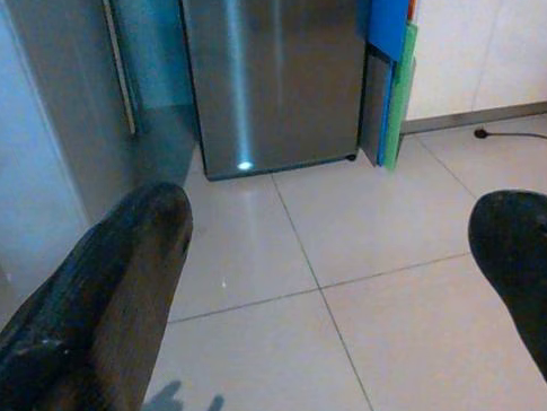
Q: From the camera's point of view, is the point at (362, 93) or the point at (203, 377) farther away?
A: point at (362, 93)
Q: What is the distance between the camera and the point at (285, 330) (cm)? Roughly is fine.
A: 93
Q: Taking depth into account, what's the distance between the point at (273, 307) and the point at (203, 377) (cm)? Roughly is fine.
A: 19
Q: Work out which of the point at (497, 245) and the point at (273, 307) is closer to the camera.
A: point at (497, 245)
Q: The point at (361, 320) or the point at (239, 86): which one is farther away from the camera?
A: point at (239, 86)
Q: Distance between the point at (497, 245) and the point at (362, 93) please
I need it in cm. Roughly is fine.
A: 121
Q: Measure the point at (285, 330) to the point at (239, 86), straight line. I need it in cm. Roughly is fine.
A: 59
